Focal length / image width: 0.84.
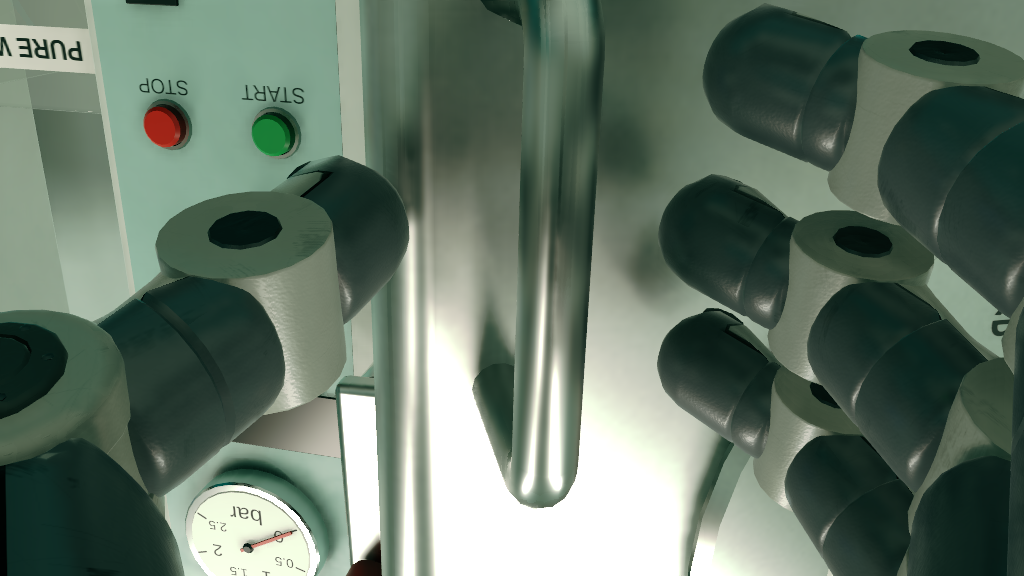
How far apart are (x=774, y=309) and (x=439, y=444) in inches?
3.41

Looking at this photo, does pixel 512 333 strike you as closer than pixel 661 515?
Yes

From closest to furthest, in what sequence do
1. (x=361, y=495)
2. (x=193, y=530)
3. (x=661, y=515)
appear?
(x=661, y=515)
(x=361, y=495)
(x=193, y=530)

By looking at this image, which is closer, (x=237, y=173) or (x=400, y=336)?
(x=400, y=336)

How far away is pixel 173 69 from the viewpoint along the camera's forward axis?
376 mm

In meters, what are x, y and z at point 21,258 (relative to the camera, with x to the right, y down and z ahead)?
(-0.537, -0.032, 0.949)

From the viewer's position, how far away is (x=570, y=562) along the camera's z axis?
0.22 m

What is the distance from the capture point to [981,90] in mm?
108

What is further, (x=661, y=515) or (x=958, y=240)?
(x=661, y=515)

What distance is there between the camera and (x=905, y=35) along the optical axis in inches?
4.87

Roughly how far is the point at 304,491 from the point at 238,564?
56 mm

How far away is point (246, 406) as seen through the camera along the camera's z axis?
4.71 inches

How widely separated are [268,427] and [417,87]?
1.014ft

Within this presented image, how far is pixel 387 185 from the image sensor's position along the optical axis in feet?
0.50

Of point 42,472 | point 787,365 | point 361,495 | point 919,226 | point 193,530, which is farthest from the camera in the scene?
point 193,530

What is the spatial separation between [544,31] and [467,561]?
0.14 metres

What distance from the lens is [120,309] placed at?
4.37 inches

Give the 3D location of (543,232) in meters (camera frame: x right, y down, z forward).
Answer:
(0.005, -0.008, 0.132)

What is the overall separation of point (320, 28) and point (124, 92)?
0.10 metres

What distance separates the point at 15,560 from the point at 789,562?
0.626 ft

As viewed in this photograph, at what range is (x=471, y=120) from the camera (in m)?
0.17

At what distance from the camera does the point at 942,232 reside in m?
0.10

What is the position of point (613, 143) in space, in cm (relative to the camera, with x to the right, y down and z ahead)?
(2.1, -3.0, 17.7)
